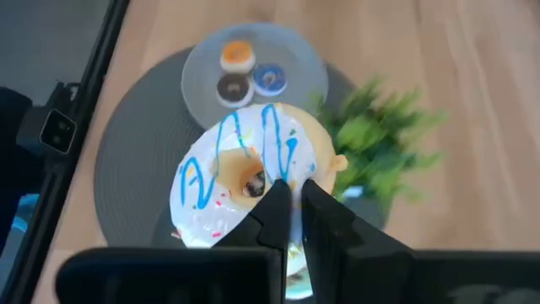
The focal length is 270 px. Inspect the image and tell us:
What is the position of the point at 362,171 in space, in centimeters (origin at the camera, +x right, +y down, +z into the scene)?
(7.9, 1.7, 23.6)

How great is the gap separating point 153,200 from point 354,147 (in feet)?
0.789

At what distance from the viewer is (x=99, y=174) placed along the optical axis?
33.6cm

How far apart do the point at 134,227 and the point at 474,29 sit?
58.8cm

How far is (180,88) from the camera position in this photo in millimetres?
361

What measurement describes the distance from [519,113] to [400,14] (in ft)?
0.767

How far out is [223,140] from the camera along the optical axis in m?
0.127

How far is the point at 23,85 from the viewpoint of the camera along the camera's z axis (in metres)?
0.368

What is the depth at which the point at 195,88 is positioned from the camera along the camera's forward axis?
0.376m

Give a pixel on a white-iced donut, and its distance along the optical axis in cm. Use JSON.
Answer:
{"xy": [245, 172], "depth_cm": 13.2}

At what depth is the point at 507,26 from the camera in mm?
457

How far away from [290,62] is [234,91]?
0.322 ft

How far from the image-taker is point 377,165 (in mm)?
231

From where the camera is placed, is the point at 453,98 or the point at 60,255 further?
the point at 453,98

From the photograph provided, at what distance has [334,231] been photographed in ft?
0.217

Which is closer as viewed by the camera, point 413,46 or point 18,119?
point 18,119

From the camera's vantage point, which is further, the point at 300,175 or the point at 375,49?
the point at 375,49

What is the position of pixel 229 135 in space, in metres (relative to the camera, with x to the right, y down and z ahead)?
(-0.019, -0.008, 0.127)
